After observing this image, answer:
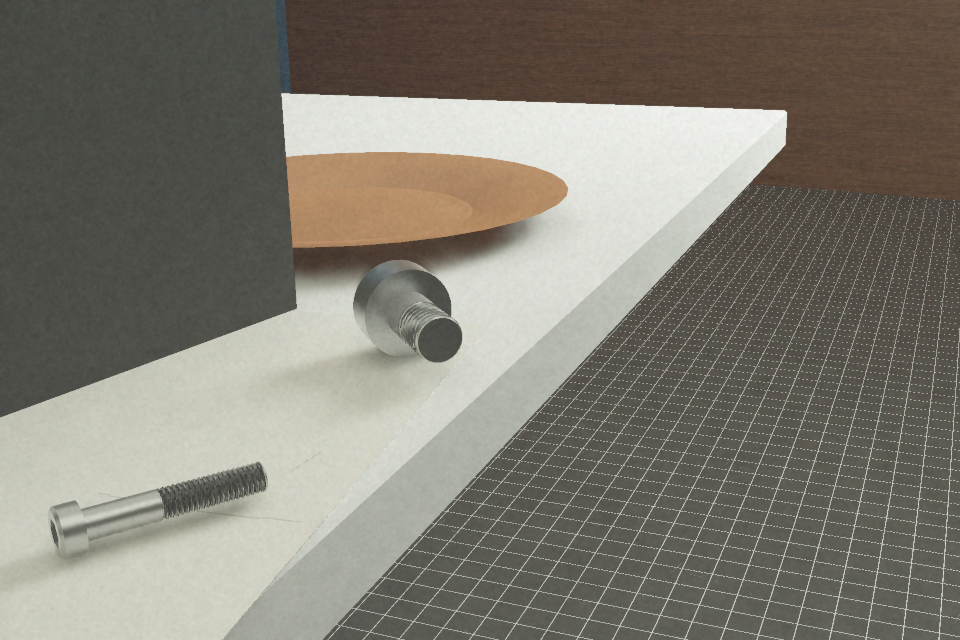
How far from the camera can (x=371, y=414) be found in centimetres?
34.4

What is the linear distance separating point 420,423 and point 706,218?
0.370 meters

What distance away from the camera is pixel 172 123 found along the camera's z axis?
38.2cm

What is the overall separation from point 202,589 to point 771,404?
5.870ft

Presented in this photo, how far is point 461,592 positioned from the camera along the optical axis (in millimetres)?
1409

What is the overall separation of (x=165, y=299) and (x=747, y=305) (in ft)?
7.191

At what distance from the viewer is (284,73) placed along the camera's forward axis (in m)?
4.388

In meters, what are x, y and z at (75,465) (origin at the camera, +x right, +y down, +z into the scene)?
(-0.109, 0.039, 0.314)

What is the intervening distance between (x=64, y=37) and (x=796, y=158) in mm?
3453

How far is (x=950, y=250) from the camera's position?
286.9cm

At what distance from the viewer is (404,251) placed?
0.525m

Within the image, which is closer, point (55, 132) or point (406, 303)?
point (55, 132)

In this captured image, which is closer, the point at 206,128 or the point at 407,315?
the point at 407,315

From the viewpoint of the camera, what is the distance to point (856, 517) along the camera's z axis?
157.0 centimetres

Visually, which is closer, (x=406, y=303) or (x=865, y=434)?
(x=406, y=303)

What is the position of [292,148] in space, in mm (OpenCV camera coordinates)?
(-128, -117, 796)

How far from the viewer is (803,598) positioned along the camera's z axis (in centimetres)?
138.1

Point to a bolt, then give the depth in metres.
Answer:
[148, 507], 0.272 metres
